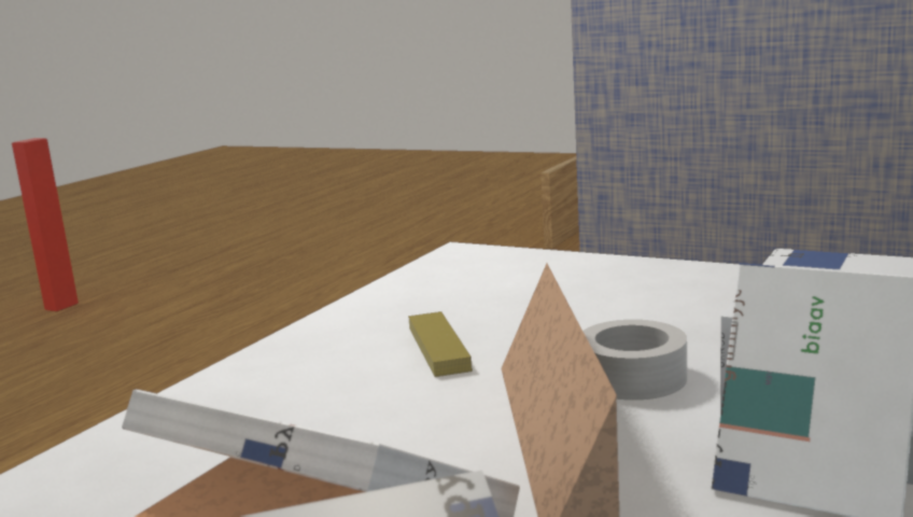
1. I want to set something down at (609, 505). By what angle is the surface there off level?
~90°
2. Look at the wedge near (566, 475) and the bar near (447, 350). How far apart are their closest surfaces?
~1.3 cm
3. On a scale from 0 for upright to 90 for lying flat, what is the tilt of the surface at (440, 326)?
~90°
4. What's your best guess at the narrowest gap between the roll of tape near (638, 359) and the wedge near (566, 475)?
~0.9 cm
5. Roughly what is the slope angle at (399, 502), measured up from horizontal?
~25°
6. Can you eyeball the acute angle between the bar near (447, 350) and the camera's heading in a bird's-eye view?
~11°
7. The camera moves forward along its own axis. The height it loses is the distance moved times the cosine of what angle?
~74°
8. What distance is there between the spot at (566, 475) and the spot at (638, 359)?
~10.2 cm
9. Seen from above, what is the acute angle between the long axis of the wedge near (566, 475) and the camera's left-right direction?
~87°
